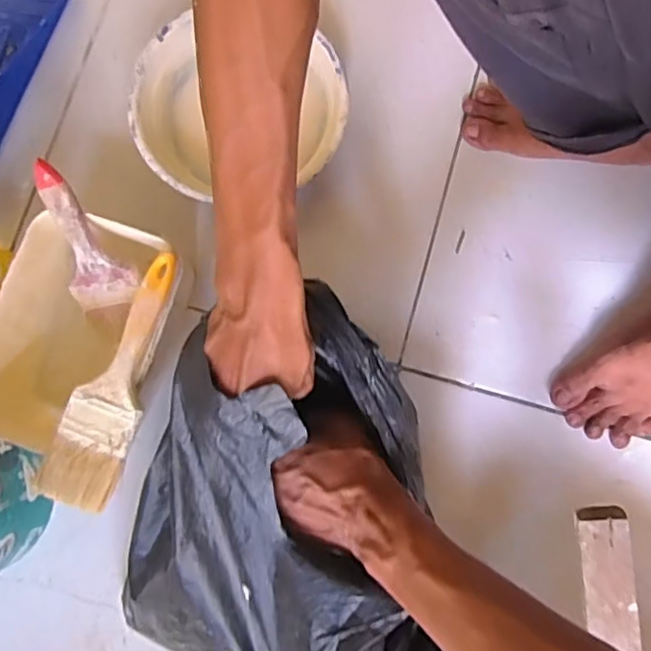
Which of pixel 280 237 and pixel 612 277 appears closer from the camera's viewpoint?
pixel 280 237

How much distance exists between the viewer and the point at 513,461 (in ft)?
1.896

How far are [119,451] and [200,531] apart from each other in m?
0.102

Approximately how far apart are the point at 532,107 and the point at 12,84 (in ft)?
1.645

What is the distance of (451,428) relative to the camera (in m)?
0.582

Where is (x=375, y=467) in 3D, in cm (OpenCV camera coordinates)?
(3.6, 9.5, 42.4)

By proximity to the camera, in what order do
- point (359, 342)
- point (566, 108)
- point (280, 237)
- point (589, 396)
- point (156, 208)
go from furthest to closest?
1. point (156, 208)
2. point (589, 396)
3. point (566, 108)
4. point (359, 342)
5. point (280, 237)

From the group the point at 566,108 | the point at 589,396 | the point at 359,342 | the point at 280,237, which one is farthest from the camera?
the point at 589,396

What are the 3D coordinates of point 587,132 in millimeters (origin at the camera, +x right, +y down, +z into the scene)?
(230, -169, 498)

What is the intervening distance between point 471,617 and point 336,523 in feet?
0.376

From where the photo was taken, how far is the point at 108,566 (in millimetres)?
607

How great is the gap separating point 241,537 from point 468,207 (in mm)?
369

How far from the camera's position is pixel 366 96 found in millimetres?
609

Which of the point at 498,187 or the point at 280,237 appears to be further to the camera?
the point at 498,187

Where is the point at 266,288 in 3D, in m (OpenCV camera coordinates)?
(-0.033, -0.022, 0.354)

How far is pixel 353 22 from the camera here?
605 millimetres

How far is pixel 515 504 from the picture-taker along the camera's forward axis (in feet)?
1.885

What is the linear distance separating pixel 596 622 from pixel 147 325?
0.390 meters

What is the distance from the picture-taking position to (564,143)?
519 mm

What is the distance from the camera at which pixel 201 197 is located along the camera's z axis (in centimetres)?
55.3

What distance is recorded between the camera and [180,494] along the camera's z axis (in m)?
0.434

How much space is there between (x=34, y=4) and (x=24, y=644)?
622 millimetres

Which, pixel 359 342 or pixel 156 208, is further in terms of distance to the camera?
pixel 156 208
